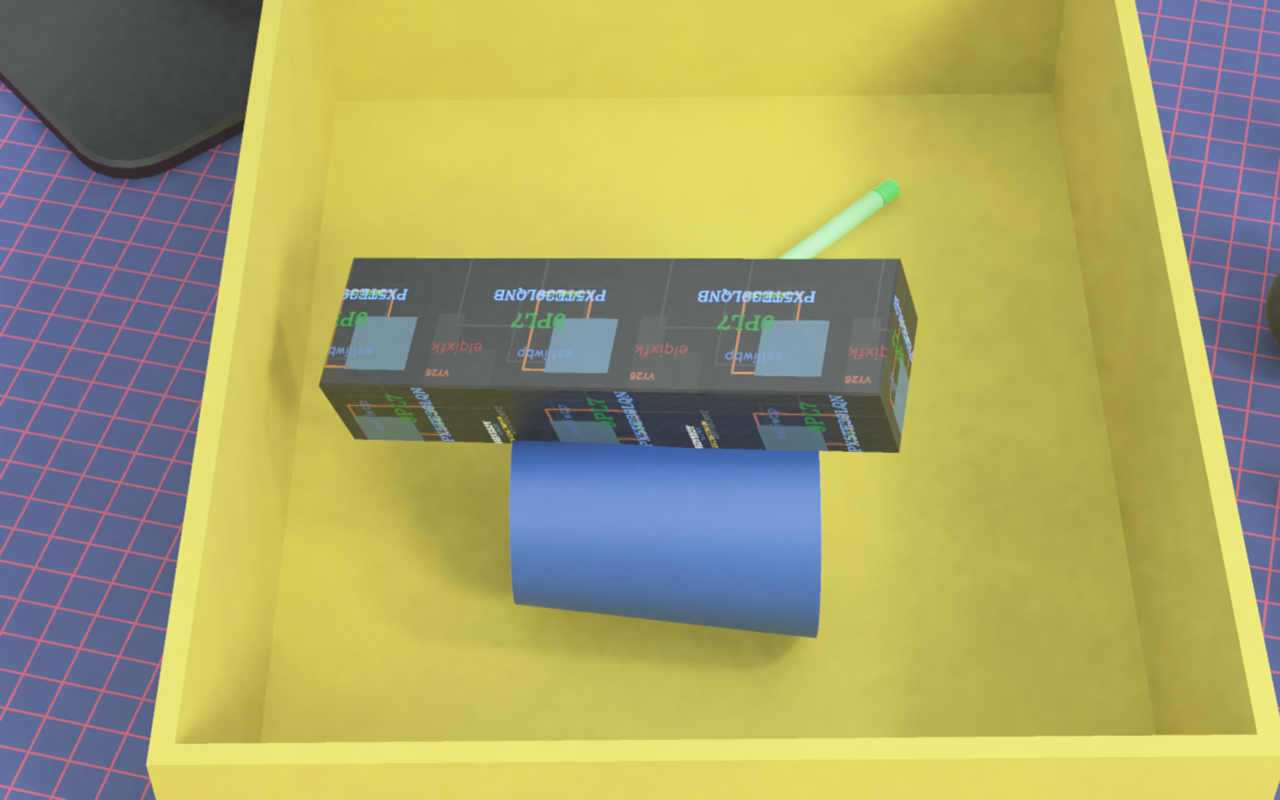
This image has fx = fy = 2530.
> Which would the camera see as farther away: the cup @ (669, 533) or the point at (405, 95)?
The point at (405, 95)
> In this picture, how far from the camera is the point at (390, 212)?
0.97 meters
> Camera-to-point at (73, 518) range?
0.88 meters
